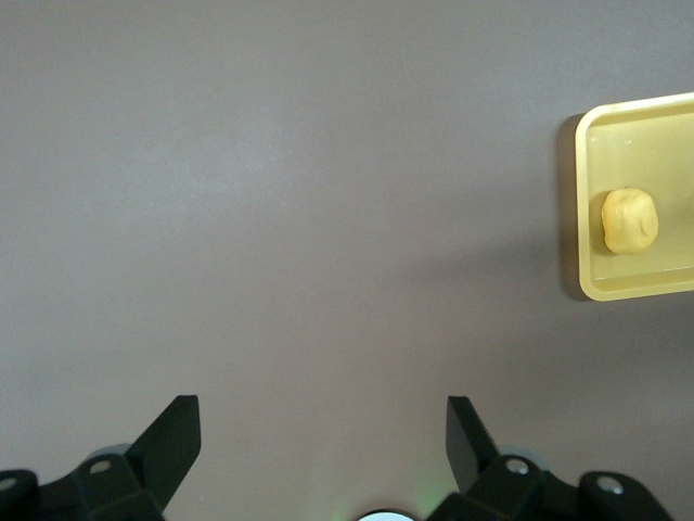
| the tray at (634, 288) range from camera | 59.0 cm. |
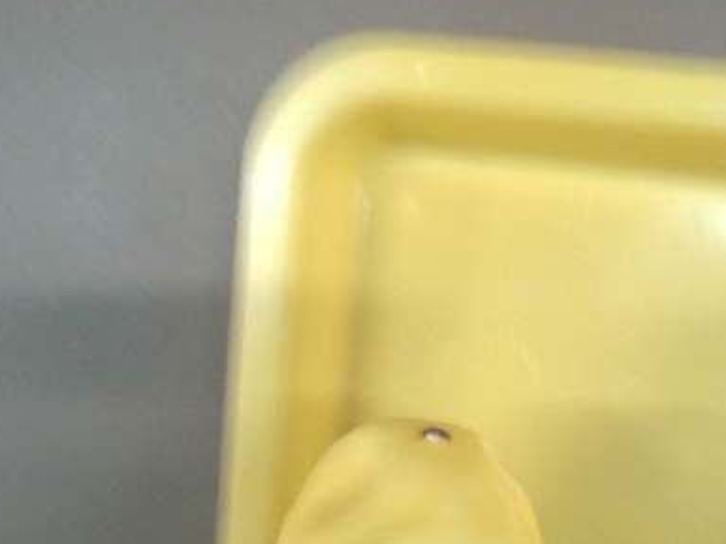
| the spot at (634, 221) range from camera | 21.5 cm. |
